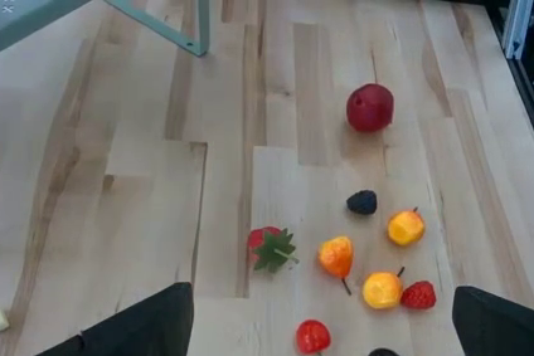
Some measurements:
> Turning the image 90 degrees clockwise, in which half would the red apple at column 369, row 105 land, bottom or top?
bottom
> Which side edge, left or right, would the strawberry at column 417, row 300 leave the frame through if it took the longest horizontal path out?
left
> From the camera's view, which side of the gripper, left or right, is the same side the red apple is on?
right
